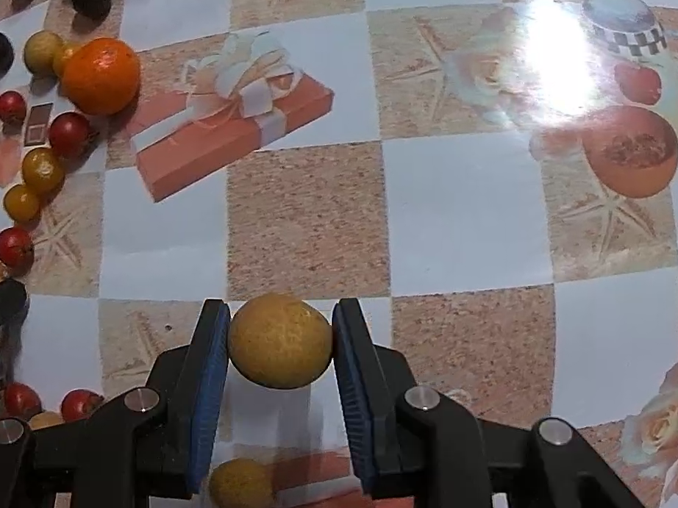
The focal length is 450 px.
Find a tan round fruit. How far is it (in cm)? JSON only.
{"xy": [279, 340], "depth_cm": 10.2}
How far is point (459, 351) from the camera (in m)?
0.158
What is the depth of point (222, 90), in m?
0.206
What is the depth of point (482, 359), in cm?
15.5
